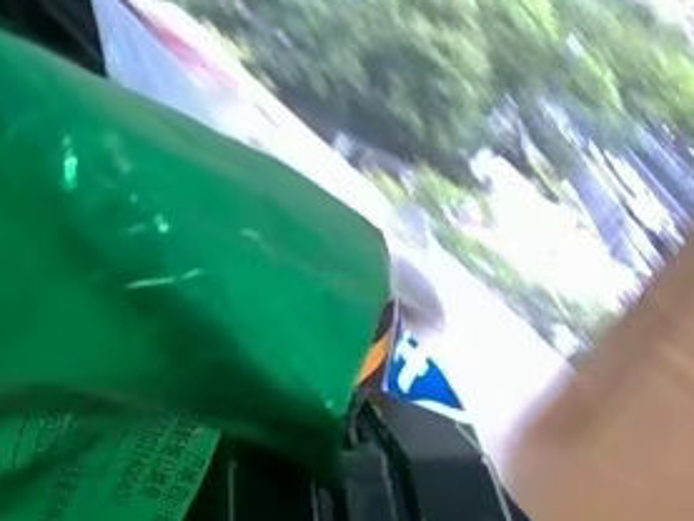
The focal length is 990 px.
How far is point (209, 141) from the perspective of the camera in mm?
69

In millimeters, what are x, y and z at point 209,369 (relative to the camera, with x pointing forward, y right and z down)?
(65, -9, 7)

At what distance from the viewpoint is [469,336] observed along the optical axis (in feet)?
1.885

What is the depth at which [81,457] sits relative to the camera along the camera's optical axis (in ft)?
0.305

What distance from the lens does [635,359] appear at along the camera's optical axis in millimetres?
390

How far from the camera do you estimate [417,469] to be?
0.229ft

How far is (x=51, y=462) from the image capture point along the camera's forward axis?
0.302ft

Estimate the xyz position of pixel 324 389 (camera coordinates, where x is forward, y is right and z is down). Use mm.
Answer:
(67, -2, 9)

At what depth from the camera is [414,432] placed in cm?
7.5

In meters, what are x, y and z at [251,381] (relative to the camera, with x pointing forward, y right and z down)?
(0.066, -0.006, 0.008)

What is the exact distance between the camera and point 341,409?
0.068m

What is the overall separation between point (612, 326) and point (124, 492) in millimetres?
327

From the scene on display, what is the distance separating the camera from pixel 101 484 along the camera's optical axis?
9.5 cm
